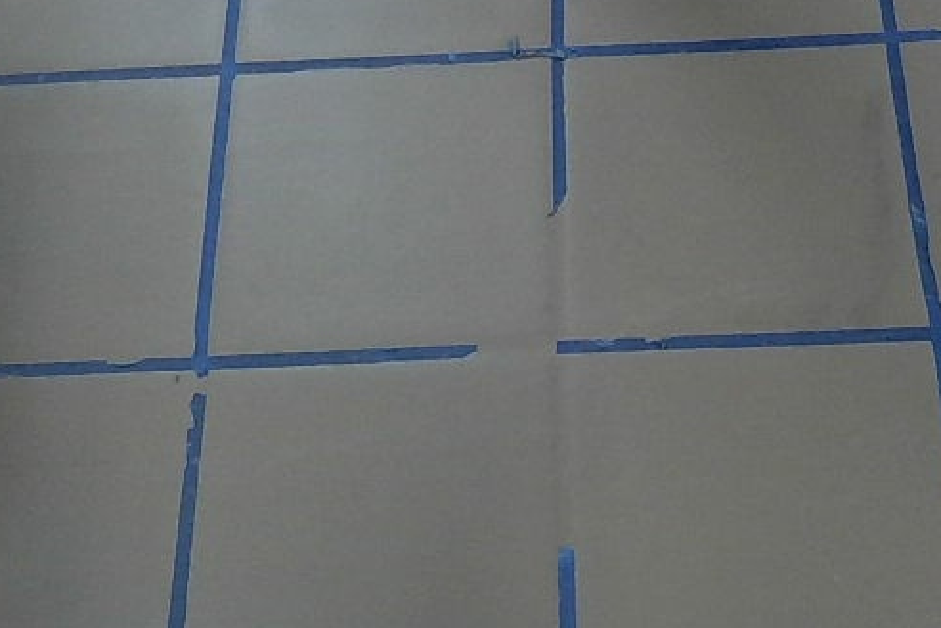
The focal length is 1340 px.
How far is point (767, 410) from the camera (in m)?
0.860
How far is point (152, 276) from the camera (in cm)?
92.3
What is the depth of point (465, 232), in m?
0.922
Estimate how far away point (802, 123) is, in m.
0.947
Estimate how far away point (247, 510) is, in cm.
85.1
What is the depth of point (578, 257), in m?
0.910
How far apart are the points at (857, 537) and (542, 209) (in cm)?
30.8
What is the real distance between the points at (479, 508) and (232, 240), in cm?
26.8
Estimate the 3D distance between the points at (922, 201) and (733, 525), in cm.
26.8
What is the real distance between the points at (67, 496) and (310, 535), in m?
0.164
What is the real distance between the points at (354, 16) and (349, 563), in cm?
42.3
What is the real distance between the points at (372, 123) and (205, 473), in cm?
28.1
